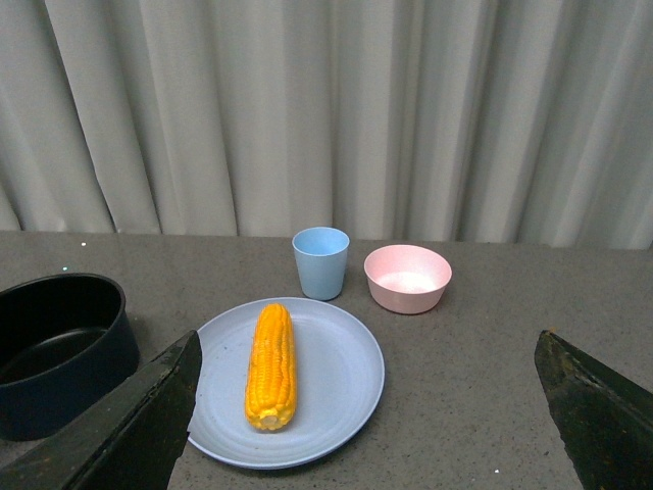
Does the yellow-orange corn have a width larger than 1.3 inches? Write 1 for yes and 0 for no. -> 1
Could you estimate how far the yellow-orange corn is from the camera? Roughly is fine. -> 16 inches
